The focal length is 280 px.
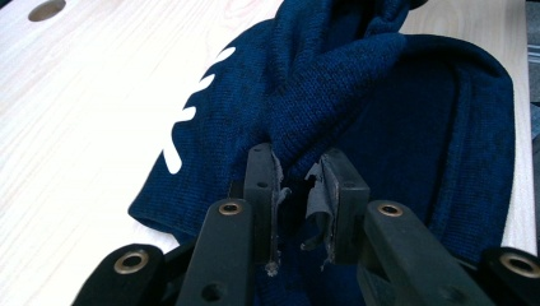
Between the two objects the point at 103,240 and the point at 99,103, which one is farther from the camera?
the point at 99,103

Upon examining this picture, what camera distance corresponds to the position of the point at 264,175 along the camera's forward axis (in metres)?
0.087

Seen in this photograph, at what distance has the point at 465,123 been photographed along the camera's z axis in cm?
17.2

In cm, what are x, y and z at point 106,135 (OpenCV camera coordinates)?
(-13.5, -1.4, 22.6)

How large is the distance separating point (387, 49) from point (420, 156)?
9.7 centimetres

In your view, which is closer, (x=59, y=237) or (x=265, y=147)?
(x=265, y=147)

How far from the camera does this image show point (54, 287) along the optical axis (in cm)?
16.8

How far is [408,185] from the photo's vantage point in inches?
6.55

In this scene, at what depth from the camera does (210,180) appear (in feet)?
0.533

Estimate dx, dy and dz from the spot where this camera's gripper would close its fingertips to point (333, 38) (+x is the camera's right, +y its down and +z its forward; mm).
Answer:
(23, -66, 27)

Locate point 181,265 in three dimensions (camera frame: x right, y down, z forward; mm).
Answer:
(-22, 28, 68)

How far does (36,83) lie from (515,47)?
0.432 meters

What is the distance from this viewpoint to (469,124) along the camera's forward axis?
0.171 metres

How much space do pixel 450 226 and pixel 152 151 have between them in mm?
200

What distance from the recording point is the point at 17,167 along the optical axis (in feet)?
0.731

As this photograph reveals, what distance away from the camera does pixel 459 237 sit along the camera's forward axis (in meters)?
0.139

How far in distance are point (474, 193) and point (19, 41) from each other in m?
0.473

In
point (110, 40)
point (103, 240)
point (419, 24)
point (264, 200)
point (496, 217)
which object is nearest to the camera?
point (264, 200)

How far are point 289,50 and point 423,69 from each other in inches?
4.83

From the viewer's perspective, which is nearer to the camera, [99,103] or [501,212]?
[501,212]

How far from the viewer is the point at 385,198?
164 mm

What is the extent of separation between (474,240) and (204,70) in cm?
22.8

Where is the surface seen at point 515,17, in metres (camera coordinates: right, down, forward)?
(0.203, -0.113, 0.228)

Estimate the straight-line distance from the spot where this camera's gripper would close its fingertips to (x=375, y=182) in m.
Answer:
0.080

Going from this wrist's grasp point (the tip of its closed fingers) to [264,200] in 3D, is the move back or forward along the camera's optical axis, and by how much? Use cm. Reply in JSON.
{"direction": "back", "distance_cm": 3.5}

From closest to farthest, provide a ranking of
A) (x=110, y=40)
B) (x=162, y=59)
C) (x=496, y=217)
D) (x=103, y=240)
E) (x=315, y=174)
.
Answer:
(x=315, y=174) → (x=496, y=217) → (x=103, y=240) → (x=162, y=59) → (x=110, y=40)

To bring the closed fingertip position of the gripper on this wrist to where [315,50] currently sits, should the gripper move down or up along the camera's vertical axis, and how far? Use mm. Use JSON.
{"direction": "up", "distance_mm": 53}
